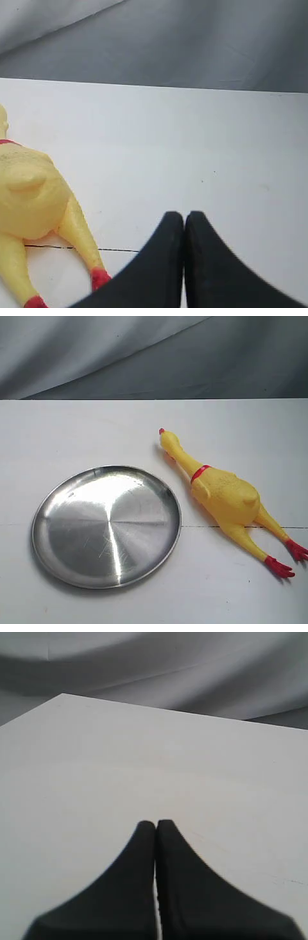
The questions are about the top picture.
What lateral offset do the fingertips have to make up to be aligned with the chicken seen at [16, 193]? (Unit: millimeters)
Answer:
left by 136 mm
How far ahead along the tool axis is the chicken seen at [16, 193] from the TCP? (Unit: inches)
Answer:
around 6.6 in
